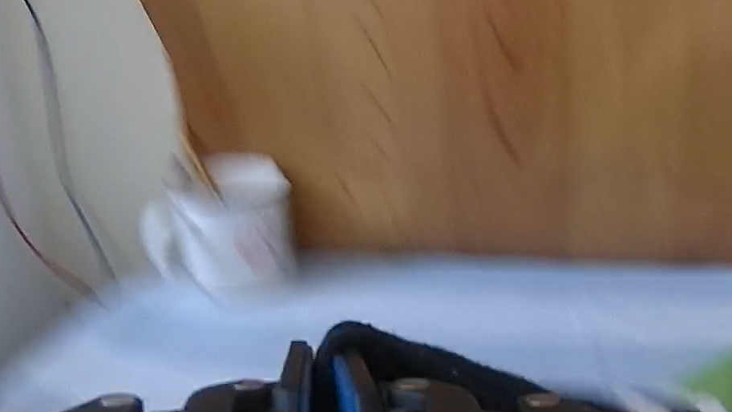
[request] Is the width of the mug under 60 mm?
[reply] no
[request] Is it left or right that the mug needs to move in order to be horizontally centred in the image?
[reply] right
